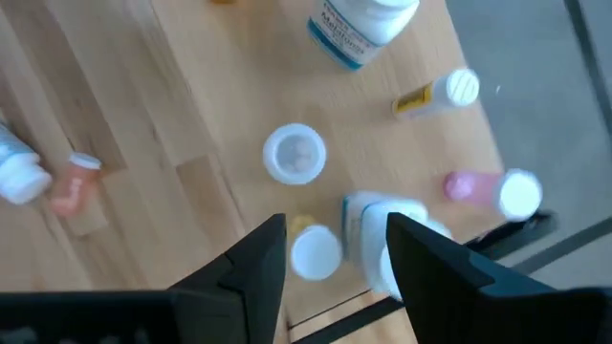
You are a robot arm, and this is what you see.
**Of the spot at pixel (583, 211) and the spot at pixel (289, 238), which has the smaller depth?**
I'd say the spot at pixel (289, 238).

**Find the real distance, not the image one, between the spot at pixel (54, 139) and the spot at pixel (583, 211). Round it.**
About 189 cm apart.

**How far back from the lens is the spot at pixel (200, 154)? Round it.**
Approximately 35 cm.

